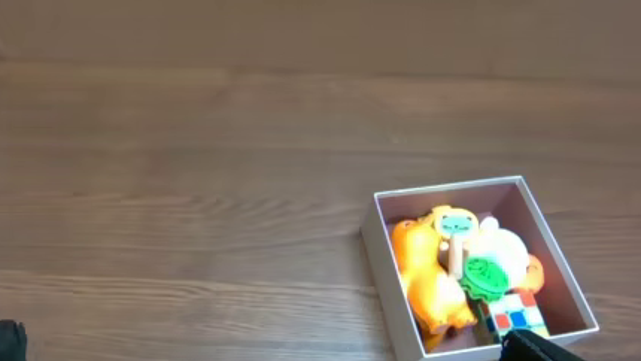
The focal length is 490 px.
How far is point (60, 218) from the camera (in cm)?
65.2
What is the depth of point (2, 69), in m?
0.798
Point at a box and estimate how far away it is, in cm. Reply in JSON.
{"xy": [497, 196], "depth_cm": 61.8}
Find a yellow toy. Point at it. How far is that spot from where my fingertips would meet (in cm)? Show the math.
Where the fingertips would meet: pixel (261, 346), depth ≈ 9.5 cm
Yellow toy: pixel (431, 287), depth ≈ 54.1 cm
Ahead = object depth - fingertip depth = 54.1 - 9.5 = 44.6 cm
Right of the fingertips ≈ 18.5 cm
Down from the fingertips ≈ 9.2 cm
Total distance = √(ahead² + right² + down²) = √(44.6² + 18.5² + 9.2²) = 49.2 cm
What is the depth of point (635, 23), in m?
0.712
